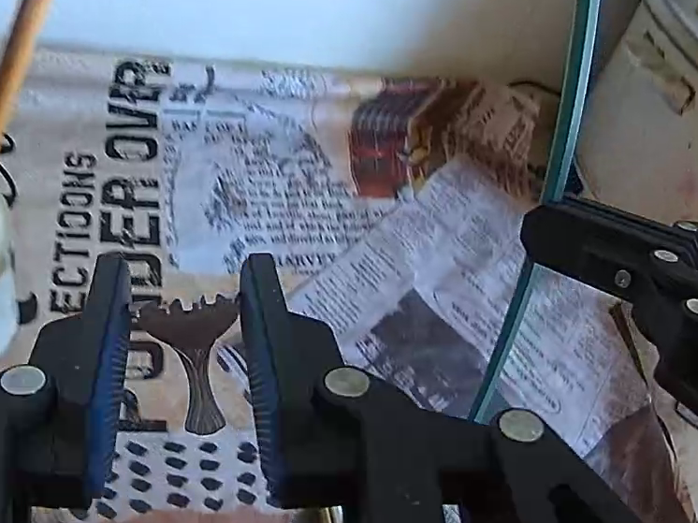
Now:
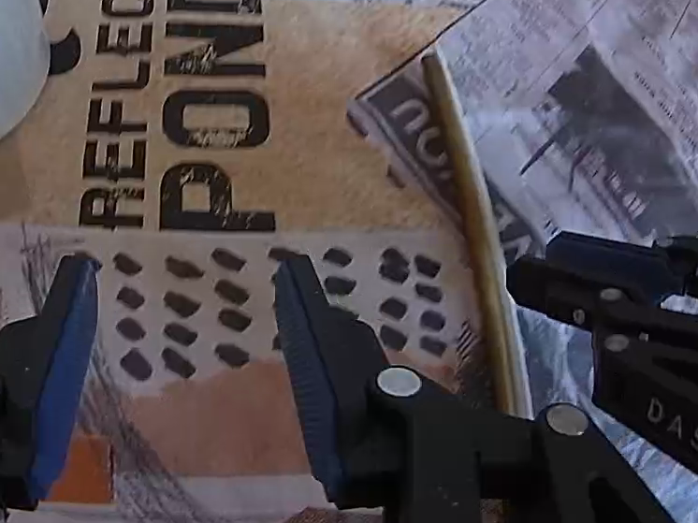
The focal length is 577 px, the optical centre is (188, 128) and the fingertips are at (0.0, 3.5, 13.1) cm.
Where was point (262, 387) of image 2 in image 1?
out of view
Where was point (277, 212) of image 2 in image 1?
[168, 420]
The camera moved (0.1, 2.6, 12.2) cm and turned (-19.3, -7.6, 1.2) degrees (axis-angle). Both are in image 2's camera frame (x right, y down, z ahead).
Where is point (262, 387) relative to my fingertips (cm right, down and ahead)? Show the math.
In image 1: out of view, so can't triangulate
Depth ≈ 17.4 cm
Right of the camera ≈ 2.4 cm
Down from the camera ≈ 8.5 cm
Offset = (right, down, depth) - fingertips = (2.4, 8.5, 17.4) - (0.0, 3.5, 13.1) = (2.4, 5.0, 4.3) cm
Would the fingertips close on that exact spot? no
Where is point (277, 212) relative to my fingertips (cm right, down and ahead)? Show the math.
In image 1: (168, 420)
Lens distortion: too large to triangulate
Depth ≈ 20.3 cm
Right of the camera = (x - centre x) · depth / focal length = (277 - 188) · 20.3 / 577 = 3.1 cm
Down from the camera = (y - centre y) · depth / focal length = (212 - 128) · 20.3 / 577 = 3.0 cm
Offset = (right, down, depth) - fingertips = (3.1, 3.0, 20.3) - (0.0, 3.5, 13.1) = (3.1, -0.5, 7.2) cm
Would the fingertips close on that exact spot? no
